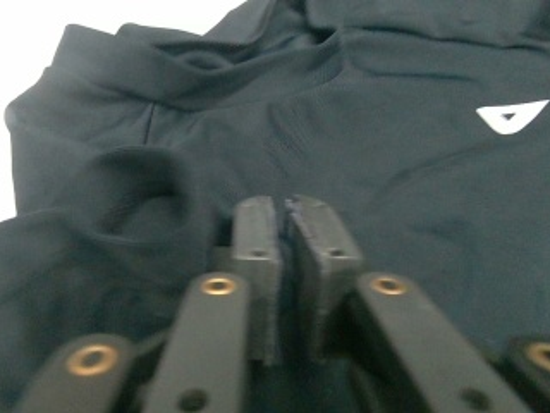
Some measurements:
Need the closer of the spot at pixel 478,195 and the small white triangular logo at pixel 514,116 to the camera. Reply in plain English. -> Comparing the spot at pixel 478,195 with the small white triangular logo at pixel 514,116, the nearer to the camera is the spot at pixel 478,195.
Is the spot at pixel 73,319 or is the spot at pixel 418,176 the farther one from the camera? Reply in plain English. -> Of the spot at pixel 73,319 and the spot at pixel 418,176, the one farther from the camera is the spot at pixel 418,176.
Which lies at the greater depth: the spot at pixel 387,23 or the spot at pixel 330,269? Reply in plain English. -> Of the spot at pixel 387,23 and the spot at pixel 330,269, the one farther from the camera is the spot at pixel 387,23.
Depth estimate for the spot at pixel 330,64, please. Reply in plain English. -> The estimated depth of the spot at pixel 330,64 from the camera is 0.178 m.
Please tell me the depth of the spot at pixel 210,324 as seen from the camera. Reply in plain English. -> The spot at pixel 210,324 lies at roughly 0.061 m from the camera.
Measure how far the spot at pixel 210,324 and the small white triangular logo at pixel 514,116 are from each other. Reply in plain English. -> The estimated distance from the small white triangular logo at pixel 514,116 to the spot at pixel 210,324 is 0.171 m.
